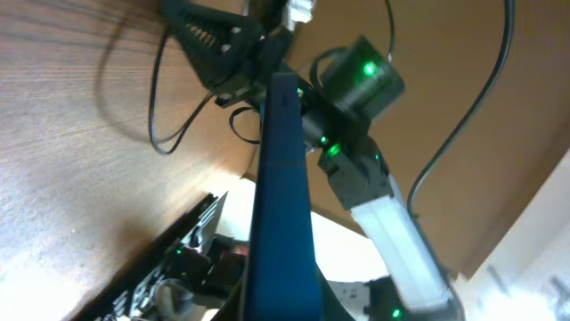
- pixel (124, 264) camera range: 39.9 centimetres.
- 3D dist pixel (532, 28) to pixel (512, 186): 40.2 centimetres.
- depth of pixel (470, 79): 74.6 centimetres.
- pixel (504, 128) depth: 75.4 centimetres.
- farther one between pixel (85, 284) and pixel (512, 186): Pixel (512, 186).
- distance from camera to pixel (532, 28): 68.6 centimetres.
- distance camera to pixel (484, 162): 78.7 centimetres.
